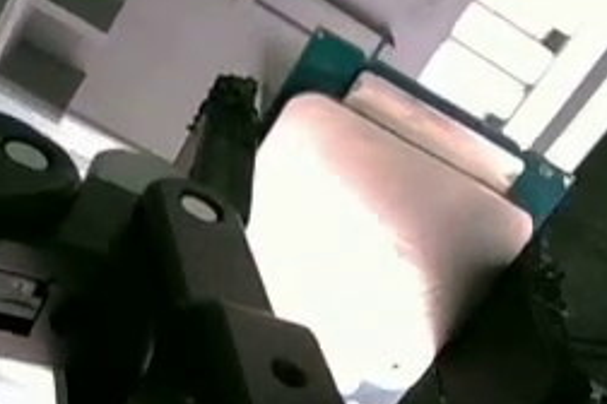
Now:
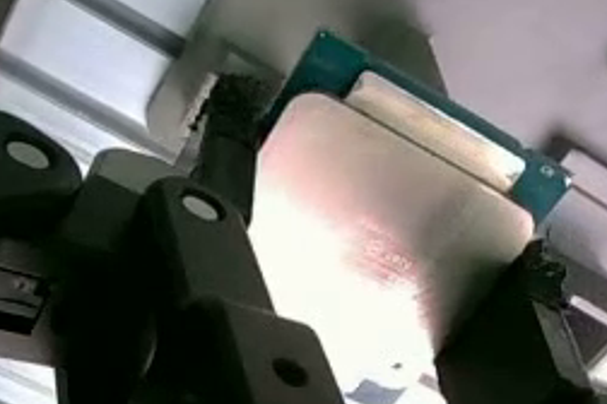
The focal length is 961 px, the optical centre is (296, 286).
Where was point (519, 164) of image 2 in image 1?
moved
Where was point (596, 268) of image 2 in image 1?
hidden
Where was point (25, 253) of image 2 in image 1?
on the gripper
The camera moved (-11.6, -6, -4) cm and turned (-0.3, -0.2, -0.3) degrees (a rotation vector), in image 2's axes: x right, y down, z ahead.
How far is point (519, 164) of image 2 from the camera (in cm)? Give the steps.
In image 1: it moved, so can't triangulate
Depth ≈ 13.9 cm
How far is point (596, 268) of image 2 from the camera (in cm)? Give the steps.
In image 1: hidden, so can't triangulate
Depth ≈ 41.0 cm
